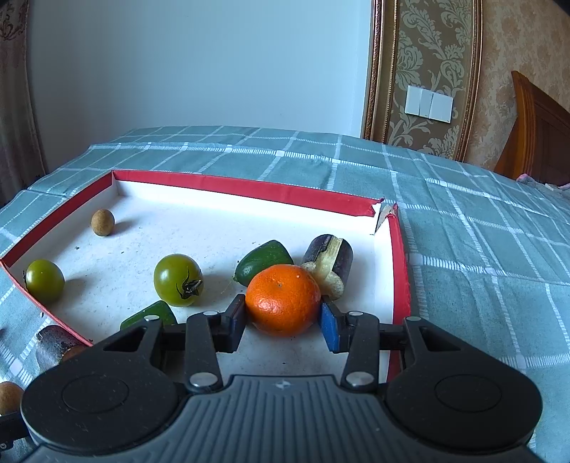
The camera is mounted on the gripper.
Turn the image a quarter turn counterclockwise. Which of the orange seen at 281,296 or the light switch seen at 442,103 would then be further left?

the light switch

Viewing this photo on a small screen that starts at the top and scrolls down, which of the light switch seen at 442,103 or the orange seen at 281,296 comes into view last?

the orange

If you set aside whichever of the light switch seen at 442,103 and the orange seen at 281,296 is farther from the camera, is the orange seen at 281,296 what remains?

yes

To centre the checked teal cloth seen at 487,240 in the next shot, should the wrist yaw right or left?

right

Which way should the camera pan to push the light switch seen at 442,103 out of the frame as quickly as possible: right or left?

left

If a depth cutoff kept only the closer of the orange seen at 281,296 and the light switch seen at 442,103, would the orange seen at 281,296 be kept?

yes

